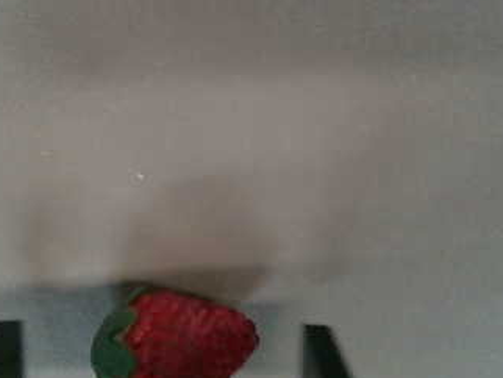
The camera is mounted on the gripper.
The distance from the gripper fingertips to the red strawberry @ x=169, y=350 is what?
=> 35 mm away.
